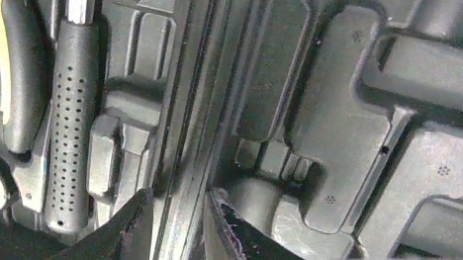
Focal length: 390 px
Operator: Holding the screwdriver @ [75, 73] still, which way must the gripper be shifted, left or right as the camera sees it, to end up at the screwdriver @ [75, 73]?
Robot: left
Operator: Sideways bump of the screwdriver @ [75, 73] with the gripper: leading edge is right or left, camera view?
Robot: left
